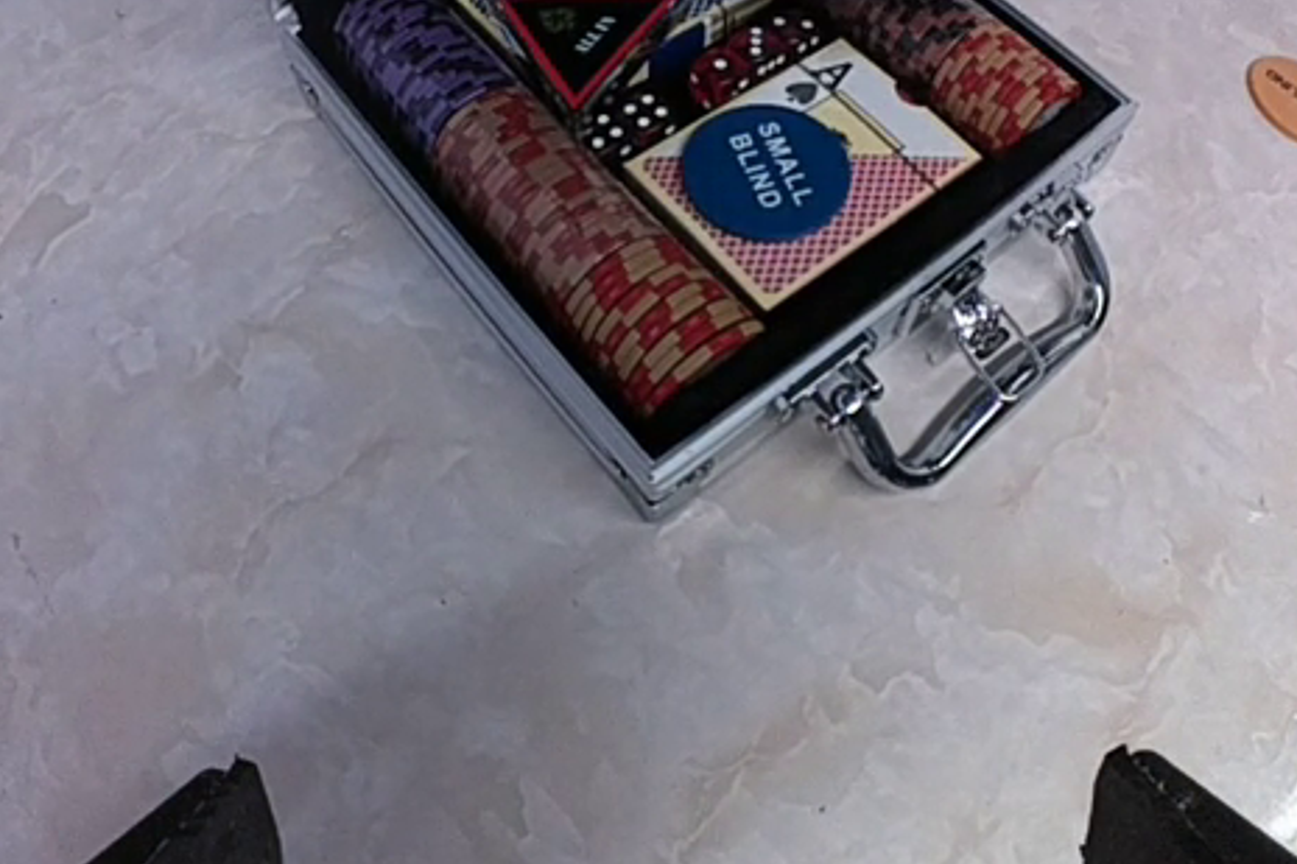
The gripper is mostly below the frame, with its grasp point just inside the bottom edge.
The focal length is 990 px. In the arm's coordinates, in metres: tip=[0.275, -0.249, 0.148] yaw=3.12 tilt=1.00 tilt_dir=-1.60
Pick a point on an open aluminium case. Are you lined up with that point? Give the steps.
Open aluminium case: at (658, 462)
Going straight down, the gripper lands at: (667, 857)
Offset right in the picture ≈ -0.001 m
Offset up in the picture ≈ 0.090 m
Picture right, in the arm's axes = (cos(yaw), sin(yaw)) = (cos(3.12), sin(3.12)) = (-1.000, 0.022)
Picture up, in the arm's axes = (-sin(yaw), cos(yaw)) = (-0.022, -1.000)
Move = offset right * picture right + offset up * picture up = -0.001 * (-1.000, 0.022) + 0.090 * (-0.022, -1.000) = (-0.001, -0.090) m
Goal = tip + move = (0.275, -0.249) + (-0.001, -0.090) = (0.274, -0.339) m
Length of the move = sqrt((-0.001)^2 + (-0.090)^2) = 0.090 m
Lined up (within 0.02 m)? 0.090 >= 0.02, so no
